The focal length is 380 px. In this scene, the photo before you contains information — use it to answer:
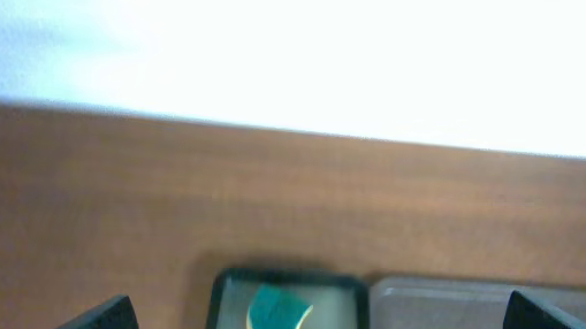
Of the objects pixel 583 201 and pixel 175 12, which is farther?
pixel 583 201

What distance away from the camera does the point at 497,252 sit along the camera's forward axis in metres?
0.537

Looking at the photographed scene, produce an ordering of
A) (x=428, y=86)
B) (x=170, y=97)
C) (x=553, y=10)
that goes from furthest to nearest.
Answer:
(x=170, y=97)
(x=428, y=86)
(x=553, y=10)

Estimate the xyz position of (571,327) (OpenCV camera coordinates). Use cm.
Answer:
(5.4, 3.2, 6.7)

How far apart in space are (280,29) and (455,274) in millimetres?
414

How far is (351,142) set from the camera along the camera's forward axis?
642 millimetres

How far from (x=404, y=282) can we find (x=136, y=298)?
34.2 cm

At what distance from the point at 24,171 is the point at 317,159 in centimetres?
42.1

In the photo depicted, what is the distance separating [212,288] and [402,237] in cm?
27.8

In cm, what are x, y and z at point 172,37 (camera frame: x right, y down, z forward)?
(-15.8, -16.7, 51.4)

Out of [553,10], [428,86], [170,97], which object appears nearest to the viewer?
[553,10]

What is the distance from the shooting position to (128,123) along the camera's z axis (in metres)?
0.621

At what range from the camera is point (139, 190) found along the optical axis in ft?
1.809

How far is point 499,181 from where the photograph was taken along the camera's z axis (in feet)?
2.036

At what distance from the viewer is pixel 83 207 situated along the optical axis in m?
0.527

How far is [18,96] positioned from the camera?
0.614 metres

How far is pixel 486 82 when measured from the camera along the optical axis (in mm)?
547

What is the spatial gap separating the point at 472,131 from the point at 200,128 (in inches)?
18.35

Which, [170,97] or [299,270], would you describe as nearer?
[299,270]

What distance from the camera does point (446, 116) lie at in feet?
2.005

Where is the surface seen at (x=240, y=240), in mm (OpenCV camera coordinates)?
(-72, 105, 517)

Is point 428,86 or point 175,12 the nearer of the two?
point 175,12

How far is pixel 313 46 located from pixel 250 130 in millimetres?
188
